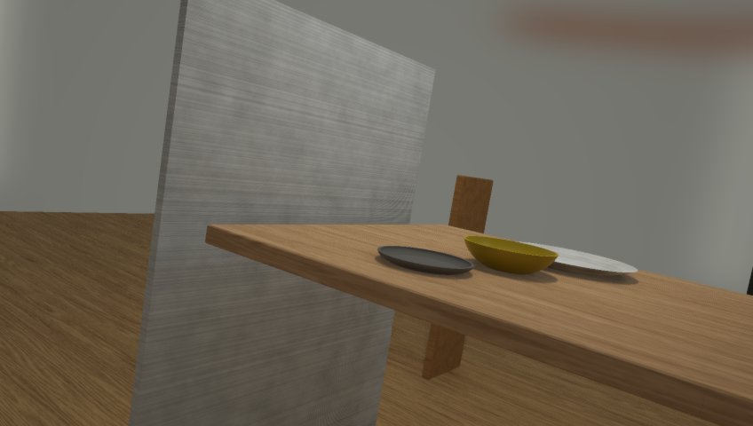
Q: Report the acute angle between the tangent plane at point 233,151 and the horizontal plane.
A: 90 deg.
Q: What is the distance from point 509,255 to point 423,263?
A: 13 cm.
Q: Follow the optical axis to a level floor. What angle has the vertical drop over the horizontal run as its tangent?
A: 6 deg.
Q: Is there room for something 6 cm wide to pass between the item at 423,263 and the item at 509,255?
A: No.
